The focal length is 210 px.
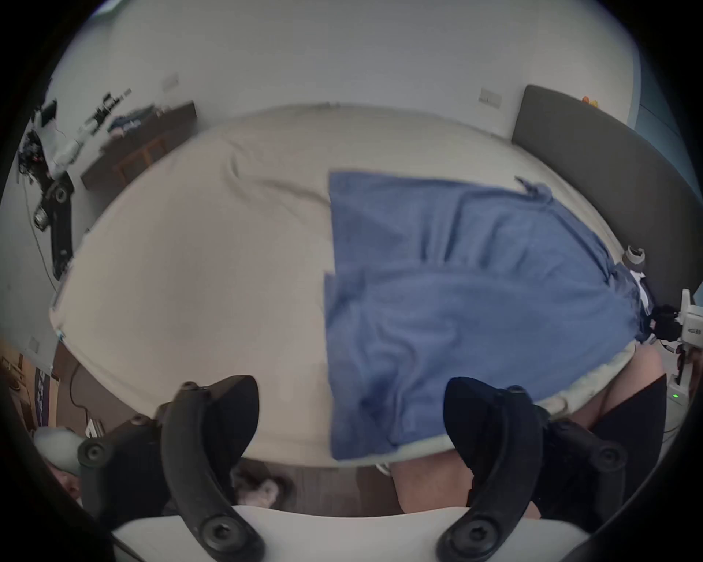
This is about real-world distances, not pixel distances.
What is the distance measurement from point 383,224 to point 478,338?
0.17 metres

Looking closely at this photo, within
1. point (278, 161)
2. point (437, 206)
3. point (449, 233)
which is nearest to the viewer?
point (449, 233)

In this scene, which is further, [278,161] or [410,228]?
[278,161]

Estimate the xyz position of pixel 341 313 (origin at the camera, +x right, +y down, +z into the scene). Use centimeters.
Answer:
(-0.9, 2.8, 18.6)

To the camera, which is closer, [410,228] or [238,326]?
[238,326]

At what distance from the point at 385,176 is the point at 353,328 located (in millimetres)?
293

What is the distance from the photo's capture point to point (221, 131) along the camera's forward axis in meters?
0.76

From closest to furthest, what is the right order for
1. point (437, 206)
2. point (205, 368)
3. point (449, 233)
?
point (205, 368) < point (449, 233) < point (437, 206)

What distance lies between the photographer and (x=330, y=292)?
198 mm

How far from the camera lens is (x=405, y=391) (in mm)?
147

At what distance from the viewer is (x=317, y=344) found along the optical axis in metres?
0.17

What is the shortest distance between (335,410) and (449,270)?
177mm

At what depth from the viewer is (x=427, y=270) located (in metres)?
0.21

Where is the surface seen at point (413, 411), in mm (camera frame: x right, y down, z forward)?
(48, 100, 137)

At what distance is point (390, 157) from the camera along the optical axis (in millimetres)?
409

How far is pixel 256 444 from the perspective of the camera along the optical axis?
0.12 m

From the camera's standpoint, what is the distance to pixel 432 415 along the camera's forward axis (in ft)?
0.44

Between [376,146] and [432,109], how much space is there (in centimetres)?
98.4

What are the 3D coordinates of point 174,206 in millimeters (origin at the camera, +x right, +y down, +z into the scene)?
(-369, -157, 311)

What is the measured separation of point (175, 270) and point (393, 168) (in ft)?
1.35

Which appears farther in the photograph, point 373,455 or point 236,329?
point 236,329

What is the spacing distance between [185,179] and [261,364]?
0.55m

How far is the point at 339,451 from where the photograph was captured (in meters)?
0.12
